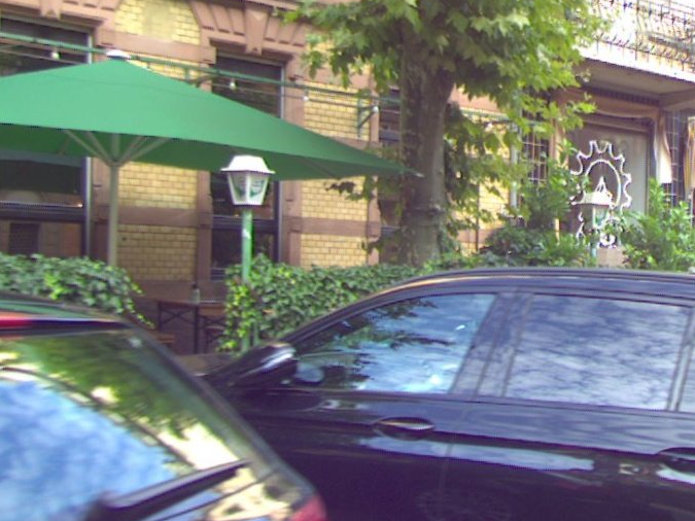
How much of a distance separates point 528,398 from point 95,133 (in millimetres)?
6980

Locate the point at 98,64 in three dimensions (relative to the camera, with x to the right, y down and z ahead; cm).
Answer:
(-216, -166, 951)

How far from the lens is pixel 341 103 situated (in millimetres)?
13351

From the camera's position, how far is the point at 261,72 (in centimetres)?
1299

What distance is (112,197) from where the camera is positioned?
32.5 feet

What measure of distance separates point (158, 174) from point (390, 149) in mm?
2714

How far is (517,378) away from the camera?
3.42 metres

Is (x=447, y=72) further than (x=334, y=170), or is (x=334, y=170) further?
(x=334, y=170)

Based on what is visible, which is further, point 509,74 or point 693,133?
point 693,133

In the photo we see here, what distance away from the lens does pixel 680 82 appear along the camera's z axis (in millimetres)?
15666

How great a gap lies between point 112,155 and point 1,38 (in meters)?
2.41

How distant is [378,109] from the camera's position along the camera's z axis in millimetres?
13595

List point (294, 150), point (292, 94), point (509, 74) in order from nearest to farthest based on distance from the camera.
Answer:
point (294, 150) → point (509, 74) → point (292, 94)

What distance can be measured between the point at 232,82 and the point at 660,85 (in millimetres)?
7343

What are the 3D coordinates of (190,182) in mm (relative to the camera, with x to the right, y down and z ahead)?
(-1773, -861, 12294)

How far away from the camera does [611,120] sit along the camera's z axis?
51.8 feet

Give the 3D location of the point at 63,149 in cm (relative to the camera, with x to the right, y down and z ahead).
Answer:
(-290, -110, 1124)

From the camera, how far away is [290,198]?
512 inches

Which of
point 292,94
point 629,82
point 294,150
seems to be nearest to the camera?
point 294,150

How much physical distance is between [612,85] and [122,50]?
8633mm

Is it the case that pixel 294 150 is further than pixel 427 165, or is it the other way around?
pixel 427 165

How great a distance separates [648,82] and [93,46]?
8.95 m

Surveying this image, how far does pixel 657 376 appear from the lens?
4.61m
